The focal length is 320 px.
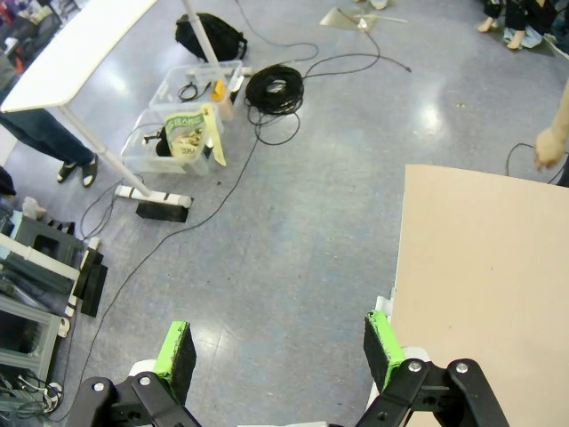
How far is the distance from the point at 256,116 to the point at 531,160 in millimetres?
1516

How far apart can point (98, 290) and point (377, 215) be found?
1.45 m

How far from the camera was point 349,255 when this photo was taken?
1.31 metres

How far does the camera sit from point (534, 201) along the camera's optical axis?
37.3cm

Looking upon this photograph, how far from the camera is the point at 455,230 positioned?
0.39m

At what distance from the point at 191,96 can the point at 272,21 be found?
882 mm

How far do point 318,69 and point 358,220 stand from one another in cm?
101.7

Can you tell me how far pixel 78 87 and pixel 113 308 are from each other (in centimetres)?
108.5

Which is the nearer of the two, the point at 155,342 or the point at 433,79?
the point at 155,342

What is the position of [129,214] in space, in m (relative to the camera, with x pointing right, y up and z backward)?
(-0.837, 0.028, -1.686)

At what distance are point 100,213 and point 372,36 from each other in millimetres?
2073

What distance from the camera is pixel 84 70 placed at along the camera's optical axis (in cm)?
93.3

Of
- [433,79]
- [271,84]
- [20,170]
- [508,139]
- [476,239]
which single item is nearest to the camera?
[476,239]

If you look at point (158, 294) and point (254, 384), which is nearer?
point (254, 384)

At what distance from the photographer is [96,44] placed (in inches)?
39.81

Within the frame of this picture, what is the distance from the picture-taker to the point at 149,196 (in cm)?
163.5

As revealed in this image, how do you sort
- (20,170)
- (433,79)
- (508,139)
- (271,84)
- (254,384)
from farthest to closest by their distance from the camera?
(20,170), (271,84), (433,79), (508,139), (254,384)

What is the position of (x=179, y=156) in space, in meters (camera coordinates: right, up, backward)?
(-0.499, 0.322, -1.557)

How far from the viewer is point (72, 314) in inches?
59.49

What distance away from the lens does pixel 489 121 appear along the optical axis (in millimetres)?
1396

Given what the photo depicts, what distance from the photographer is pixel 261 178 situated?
1.57 meters

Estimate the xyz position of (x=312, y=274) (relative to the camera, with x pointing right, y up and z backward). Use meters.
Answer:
(0.143, -0.226, -1.317)

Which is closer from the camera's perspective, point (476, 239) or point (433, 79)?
point (476, 239)
